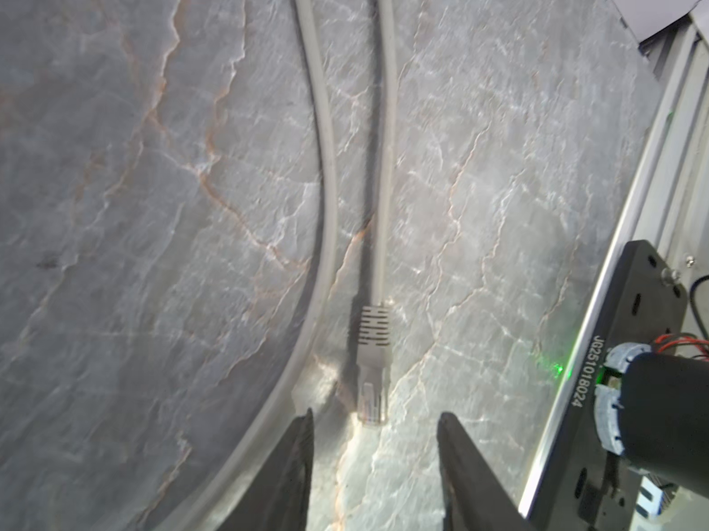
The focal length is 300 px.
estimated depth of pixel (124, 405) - 100 millimeters.
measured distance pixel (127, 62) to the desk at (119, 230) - 54 millimeters.
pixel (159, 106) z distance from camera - 108 millimeters.
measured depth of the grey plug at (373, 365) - 122 millimeters.
